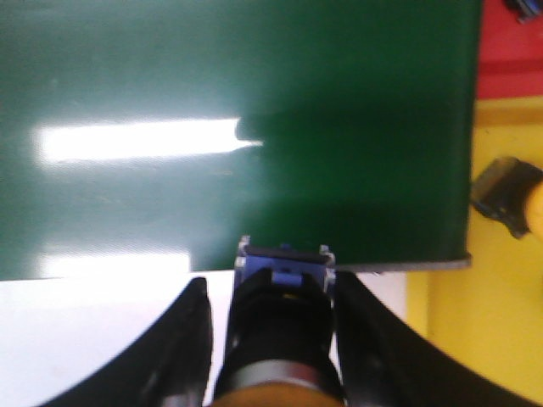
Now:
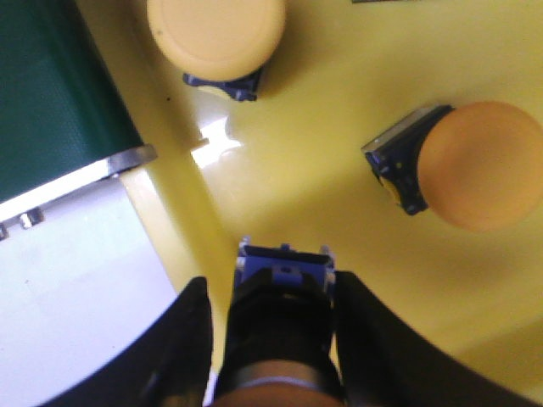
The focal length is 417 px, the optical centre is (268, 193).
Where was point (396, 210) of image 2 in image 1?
out of view
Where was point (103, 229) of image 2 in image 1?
hidden
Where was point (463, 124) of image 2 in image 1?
out of view
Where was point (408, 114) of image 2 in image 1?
out of view
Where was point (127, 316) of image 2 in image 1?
hidden
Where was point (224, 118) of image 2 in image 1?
hidden
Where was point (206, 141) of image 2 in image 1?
hidden
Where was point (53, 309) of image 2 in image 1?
hidden
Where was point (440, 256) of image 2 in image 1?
out of view
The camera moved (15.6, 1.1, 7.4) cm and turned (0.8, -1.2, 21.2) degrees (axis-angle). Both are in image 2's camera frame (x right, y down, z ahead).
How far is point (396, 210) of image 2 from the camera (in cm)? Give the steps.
Same point in image 1: out of view, so can't triangulate
Estimated depth ≈ 20.3 cm
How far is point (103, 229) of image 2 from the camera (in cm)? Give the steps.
Same point in image 1: hidden, so can't triangulate
Estimated depth ≈ 20.8 cm
